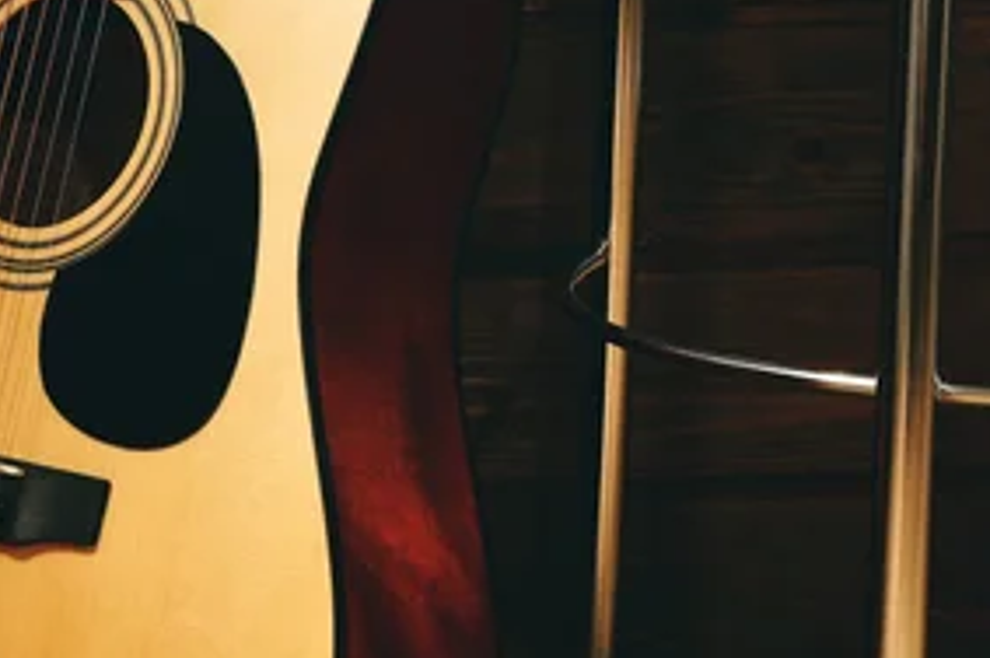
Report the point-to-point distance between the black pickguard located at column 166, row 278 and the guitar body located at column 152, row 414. 0.05 m.
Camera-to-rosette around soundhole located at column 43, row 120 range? 1.32 m.
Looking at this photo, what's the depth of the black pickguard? 1.25 m.
